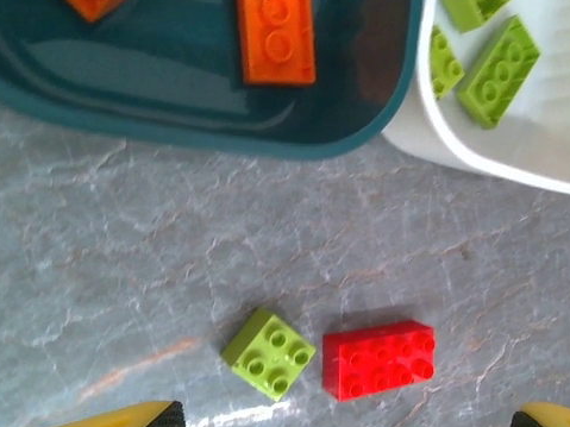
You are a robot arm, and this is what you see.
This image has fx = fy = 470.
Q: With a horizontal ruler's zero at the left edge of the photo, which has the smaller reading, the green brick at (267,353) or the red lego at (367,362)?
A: the green brick
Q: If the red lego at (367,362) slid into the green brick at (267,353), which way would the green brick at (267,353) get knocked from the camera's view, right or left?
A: left
